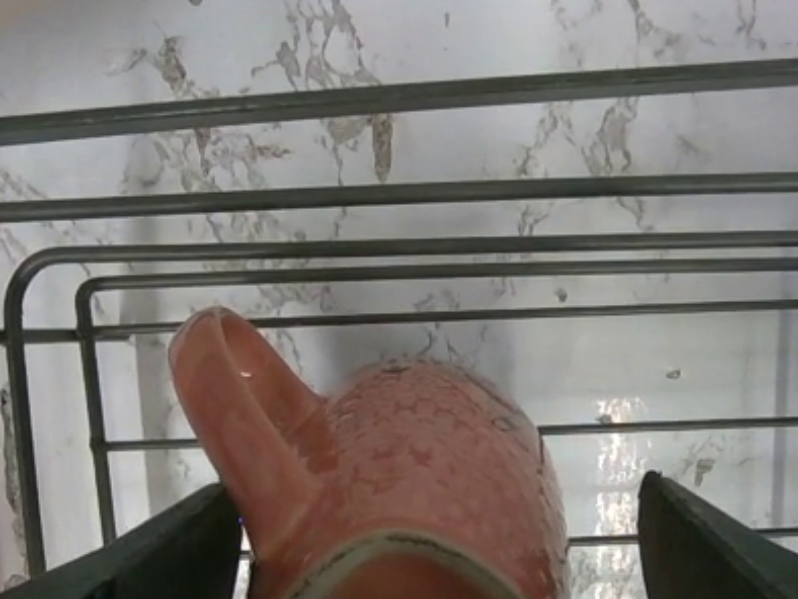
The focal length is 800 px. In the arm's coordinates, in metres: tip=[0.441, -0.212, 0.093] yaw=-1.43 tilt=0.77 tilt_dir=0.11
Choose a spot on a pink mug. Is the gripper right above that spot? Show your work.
Pink mug: at (397, 500)
Going straight down, the gripper lands at: (438, 500)
Gap right in the image ≈ -0.006 m
Gap up in the image ≈ 0.007 m
Image right, in the arm's axes = (cos(yaw), sin(yaw)) = (cos(-1.43), sin(-1.43)) = (0.140, -0.990)
Image up, in the arm's axes = (-sin(yaw), cos(yaw)) = (0.990, 0.140)
Move = gap right · image right + gap up · image up = -0.006 · (0.140, -0.990) + 0.007 · (0.990, 0.140) = (0.006, 0.007) m
New position = tip + move = (0.441, -0.212) + (0.006, 0.007) = (0.447, -0.205) m
Distance to move = √(0.006² + 0.007²) = 0.009 m
Lined up (within 0.02 m)? 0.009 < 0.02, so yes
